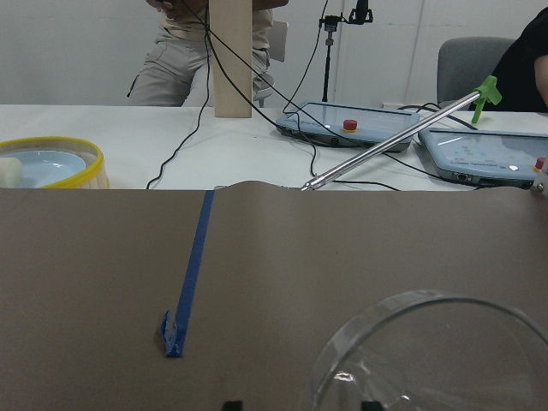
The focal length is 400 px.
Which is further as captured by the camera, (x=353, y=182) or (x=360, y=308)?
(x=353, y=182)

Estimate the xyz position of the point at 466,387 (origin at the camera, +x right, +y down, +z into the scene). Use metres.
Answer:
(0.110, 0.103, 0.227)

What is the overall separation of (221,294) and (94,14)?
1.987m

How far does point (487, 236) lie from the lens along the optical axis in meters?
0.369

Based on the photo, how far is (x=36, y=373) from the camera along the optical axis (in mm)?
234

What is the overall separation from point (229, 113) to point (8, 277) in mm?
727

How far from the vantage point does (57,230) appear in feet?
1.195

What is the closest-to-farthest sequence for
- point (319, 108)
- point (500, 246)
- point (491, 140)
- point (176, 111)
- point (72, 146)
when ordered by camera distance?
point (500, 246) < point (72, 146) < point (491, 140) < point (319, 108) < point (176, 111)

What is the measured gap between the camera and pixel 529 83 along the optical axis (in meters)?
1.138

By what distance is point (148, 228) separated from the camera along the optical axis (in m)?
0.371

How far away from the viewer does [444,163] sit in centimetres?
69.1

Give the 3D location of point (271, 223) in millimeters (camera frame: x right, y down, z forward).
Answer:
(-3, 15, 381)

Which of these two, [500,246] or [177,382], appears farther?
[500,246]

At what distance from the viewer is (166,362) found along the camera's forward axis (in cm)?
24.3

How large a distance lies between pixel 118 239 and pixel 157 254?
0.046m

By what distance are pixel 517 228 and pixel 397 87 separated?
189.8cm

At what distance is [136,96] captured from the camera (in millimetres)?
1299

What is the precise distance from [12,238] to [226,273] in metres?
0.200

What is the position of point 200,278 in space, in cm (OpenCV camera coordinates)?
(-5.7, 5.6, 31.1)

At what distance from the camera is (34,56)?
192.7 cm

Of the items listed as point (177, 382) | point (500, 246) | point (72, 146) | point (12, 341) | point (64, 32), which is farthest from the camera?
point (64, 32)

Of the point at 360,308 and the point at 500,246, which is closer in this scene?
the point at 360,308

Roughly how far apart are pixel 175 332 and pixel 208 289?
0.146 feet
